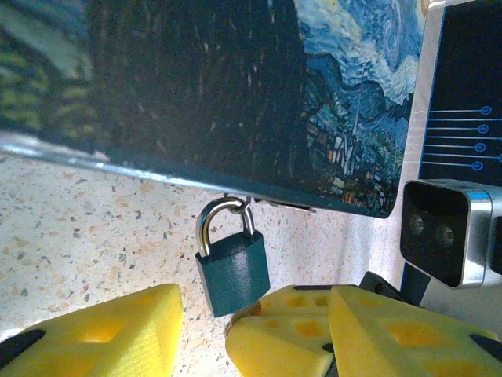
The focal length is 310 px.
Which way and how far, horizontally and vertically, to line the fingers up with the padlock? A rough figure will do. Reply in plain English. The gripper is lined up with the padlock once it moves 8mm left and 7mm up.
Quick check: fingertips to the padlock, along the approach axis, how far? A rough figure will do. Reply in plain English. The forward offset of the padlock from the gripper's fingertips along the gripper's pointing direction is 8mm.
